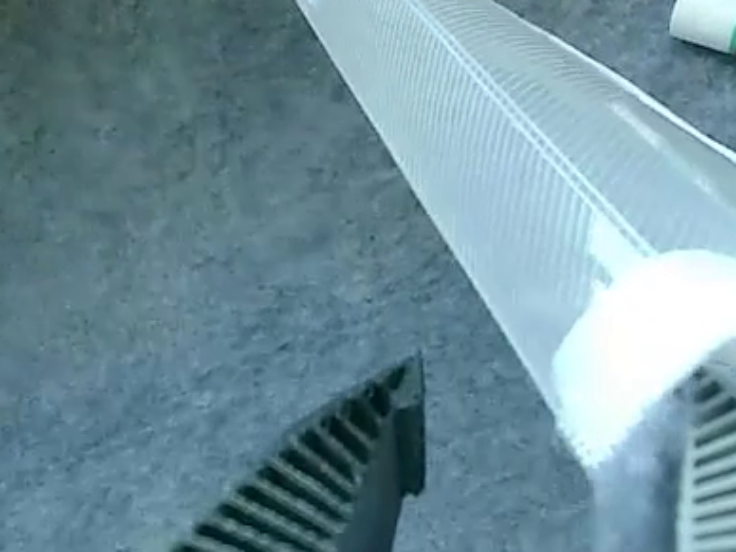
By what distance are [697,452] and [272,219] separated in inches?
10.32

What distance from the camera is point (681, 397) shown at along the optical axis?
10.5 cm

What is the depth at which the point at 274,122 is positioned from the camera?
35.5 cm

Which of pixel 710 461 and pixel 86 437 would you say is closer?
pixel 710 461

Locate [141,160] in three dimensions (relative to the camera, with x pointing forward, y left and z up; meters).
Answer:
(0.373, 0.095, 0.049)

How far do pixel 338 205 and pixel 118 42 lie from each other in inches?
5.46

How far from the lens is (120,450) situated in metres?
0.343

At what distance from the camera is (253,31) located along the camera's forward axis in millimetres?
370

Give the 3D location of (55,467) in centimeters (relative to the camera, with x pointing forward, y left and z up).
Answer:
(35.1, 12.0, -7.4)

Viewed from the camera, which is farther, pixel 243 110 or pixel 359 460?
pixel 243 110

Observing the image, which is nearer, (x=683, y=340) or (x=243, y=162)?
(x=683, y=340)

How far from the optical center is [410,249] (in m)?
0.320

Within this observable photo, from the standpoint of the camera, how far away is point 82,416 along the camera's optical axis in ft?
1.157

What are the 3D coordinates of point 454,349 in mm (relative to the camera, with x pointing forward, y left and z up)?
(305, -31, -26)

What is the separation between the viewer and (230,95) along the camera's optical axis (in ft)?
1.200

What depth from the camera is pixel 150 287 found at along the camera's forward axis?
356 millimetres

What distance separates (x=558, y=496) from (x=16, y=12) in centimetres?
33.1

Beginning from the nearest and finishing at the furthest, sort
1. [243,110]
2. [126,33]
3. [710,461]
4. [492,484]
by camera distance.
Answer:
[710,461] < [492,484] < [243,110] < [126,33]

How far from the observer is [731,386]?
106mm

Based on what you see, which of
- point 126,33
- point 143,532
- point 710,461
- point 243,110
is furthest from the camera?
point 126,33

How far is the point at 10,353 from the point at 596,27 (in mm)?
271

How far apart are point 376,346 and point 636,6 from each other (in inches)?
6.32
